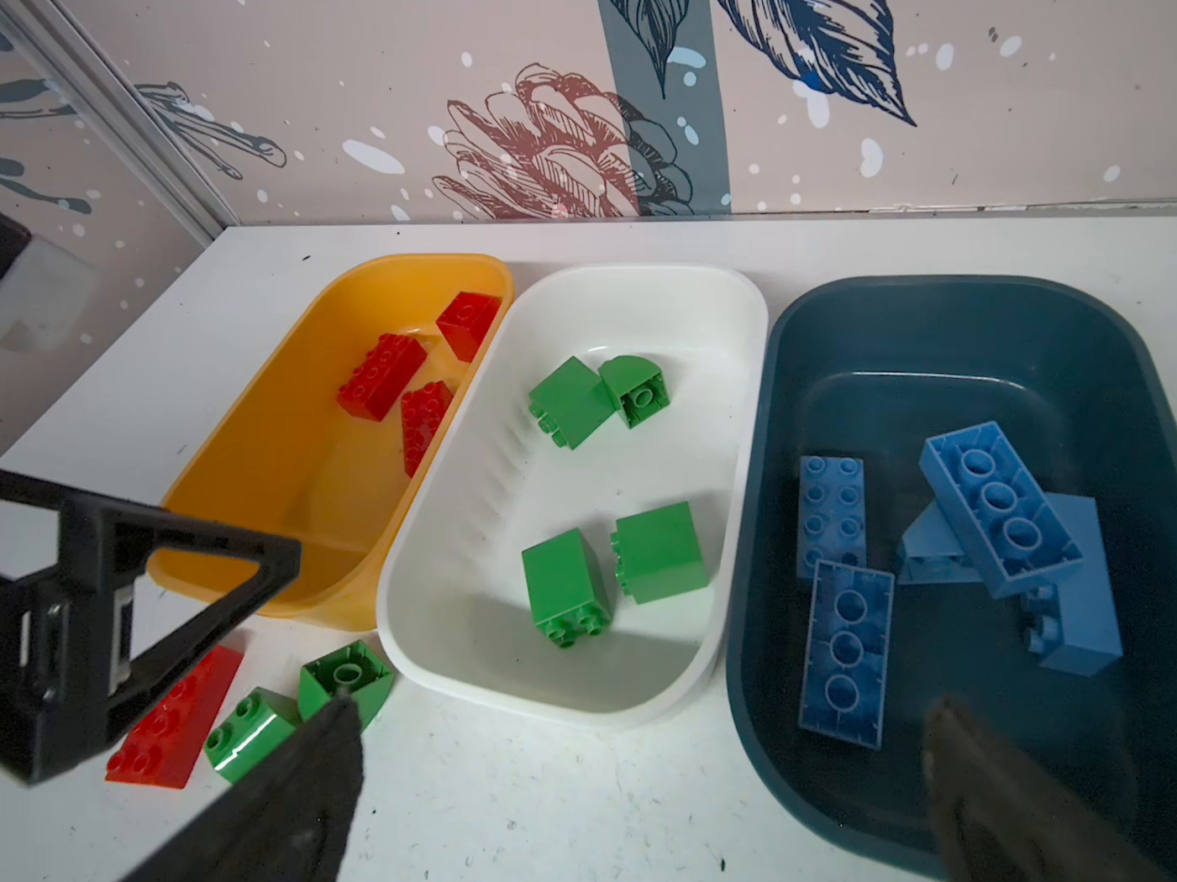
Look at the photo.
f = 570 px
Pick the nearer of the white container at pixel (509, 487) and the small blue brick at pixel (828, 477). small blue brick
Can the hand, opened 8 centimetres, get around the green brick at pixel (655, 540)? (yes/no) yes
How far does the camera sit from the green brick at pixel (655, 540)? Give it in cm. 28.0
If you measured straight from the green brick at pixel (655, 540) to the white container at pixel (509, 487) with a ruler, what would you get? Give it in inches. 4.5
